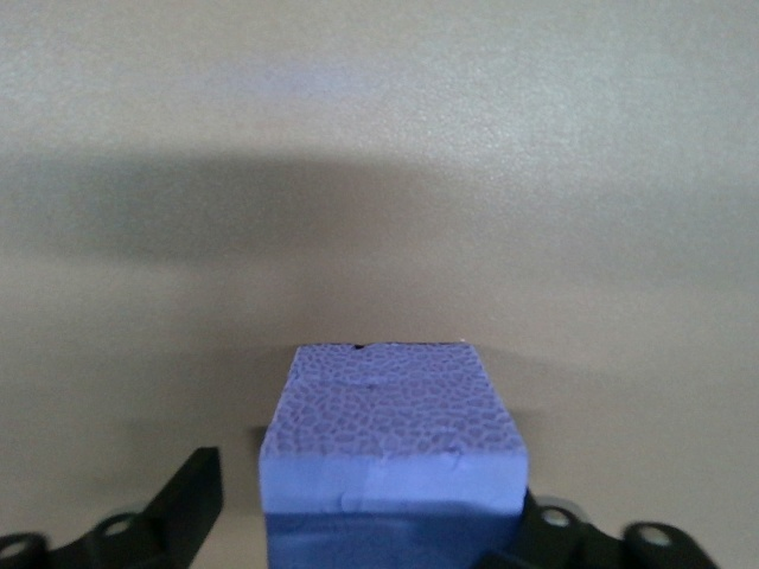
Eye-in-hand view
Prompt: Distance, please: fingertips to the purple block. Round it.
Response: 7 cm

